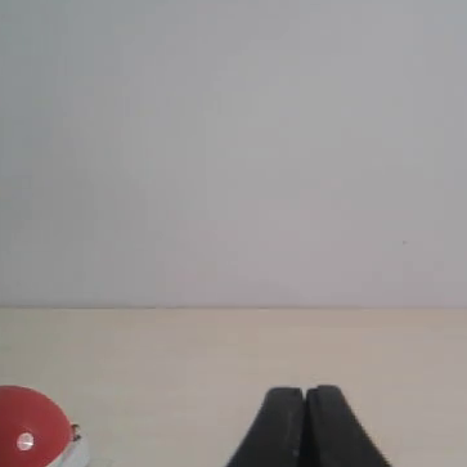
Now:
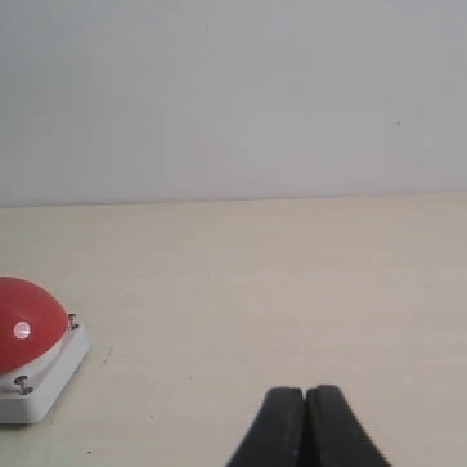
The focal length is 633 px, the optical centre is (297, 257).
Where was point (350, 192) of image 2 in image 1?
[355, 306]
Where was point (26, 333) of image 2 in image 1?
[29, 445]
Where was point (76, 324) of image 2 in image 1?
[78, 436]
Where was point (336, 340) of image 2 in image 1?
hidden
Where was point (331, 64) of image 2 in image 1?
[340, 187]
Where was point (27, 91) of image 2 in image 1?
[51, 201]
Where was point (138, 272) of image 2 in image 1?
[142, 380]
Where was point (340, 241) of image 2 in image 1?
[344, 356]
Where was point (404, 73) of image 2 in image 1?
[409, 198]
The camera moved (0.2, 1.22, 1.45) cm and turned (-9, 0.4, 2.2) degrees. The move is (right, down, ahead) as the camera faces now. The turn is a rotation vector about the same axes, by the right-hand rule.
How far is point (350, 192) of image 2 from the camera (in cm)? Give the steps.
Same point in image 1: (355, 306)
Lens distortion: small
Corrected for the turn = (355, 306) rotated by (9, -0.4, -2.2) degrees = (350, 204)
Shift in y = 204 - 192 = 12 px
Pixels from centre = 204 - 257 = -53 px
Depth = (focal length * move down - pixels from centre * move ahead) / shift = (633 * 1.22 - (-53) * 1.45) / 12 = (772.26 - (-76.85)) / 12 = 849.11 / 12 = 70.8 cm
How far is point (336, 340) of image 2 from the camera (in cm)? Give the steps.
Same point in image 1: hidden, so can't triangulate
Depth ~ 46.1 cm
